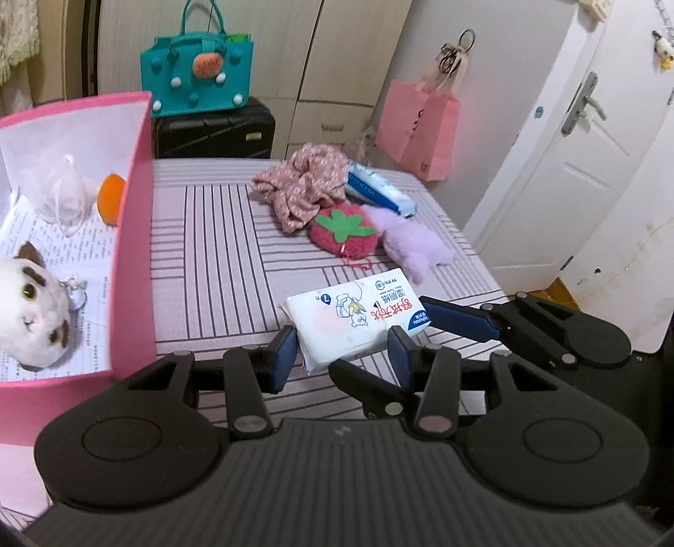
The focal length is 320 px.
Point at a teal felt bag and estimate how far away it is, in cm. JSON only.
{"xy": [193, 73], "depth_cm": 62.5}
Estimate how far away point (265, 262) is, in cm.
28.3
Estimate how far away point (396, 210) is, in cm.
34.4
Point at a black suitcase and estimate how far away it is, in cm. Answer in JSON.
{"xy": [242, 131], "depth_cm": 81.2}
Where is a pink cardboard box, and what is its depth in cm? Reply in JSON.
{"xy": [134, 310], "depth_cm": 14.0}
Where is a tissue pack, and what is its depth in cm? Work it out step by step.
Pixel: (347, 319)
Opposite edges: (347, 282), (368, 354)
Size in pixels = √((368 - 347)² + (354 - 282)²) = 75 px
Real size ≈ 4.2 cm
Depth = focal length · real size / size in pixels = 320 · 4.2 / 75 = 17.9 cm
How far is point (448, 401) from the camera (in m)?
0.067
